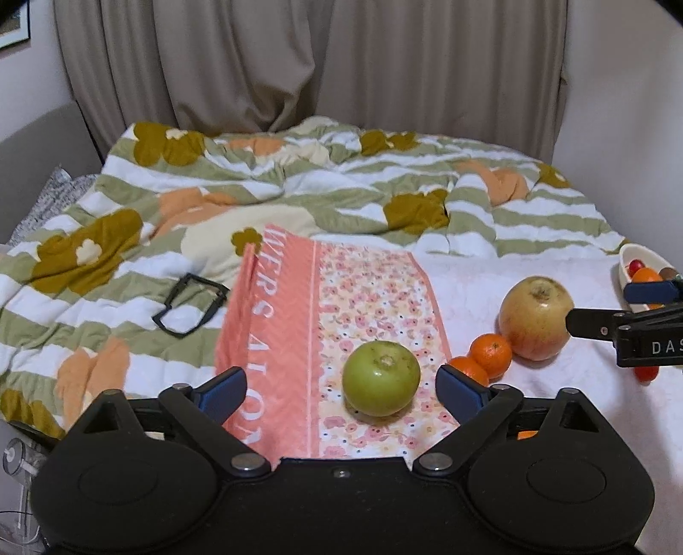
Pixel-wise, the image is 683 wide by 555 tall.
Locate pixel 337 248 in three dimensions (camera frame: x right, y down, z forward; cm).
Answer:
(-0.6, -5.8, 36.8)

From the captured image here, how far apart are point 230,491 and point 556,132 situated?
1.618m

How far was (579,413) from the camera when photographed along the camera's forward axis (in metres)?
0.076

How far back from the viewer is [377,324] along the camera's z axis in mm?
273

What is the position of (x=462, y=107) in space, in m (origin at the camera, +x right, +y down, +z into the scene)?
(0.529, -0.842, 1.154)

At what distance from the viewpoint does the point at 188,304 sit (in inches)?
21.61

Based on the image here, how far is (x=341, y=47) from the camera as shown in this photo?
0.939 metres

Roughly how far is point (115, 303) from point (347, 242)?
0.505 metres

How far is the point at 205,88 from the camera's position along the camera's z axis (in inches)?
36.96

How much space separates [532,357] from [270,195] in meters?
0.719

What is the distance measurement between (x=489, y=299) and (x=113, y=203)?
3.027ft

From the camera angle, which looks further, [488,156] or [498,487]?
[488,156]

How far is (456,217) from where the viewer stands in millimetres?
635

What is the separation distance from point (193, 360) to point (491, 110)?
1.499 m

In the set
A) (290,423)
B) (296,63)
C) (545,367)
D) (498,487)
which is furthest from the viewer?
(296,63)

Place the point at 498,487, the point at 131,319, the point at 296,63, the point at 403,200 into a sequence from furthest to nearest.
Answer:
the point at 296,63 → the point at 403,200 → the point at 131,319 → the point at 498,487

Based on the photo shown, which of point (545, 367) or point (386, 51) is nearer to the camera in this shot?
point (545, 367)

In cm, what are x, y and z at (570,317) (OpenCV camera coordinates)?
(15.1, 1.3, 17.2)

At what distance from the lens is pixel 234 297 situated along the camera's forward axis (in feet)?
0.847

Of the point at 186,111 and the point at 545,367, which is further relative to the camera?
the point at 186,111

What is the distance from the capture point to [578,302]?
289 millimetres

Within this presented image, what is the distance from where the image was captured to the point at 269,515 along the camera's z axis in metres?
0.046

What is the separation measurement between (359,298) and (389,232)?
16.70 inches
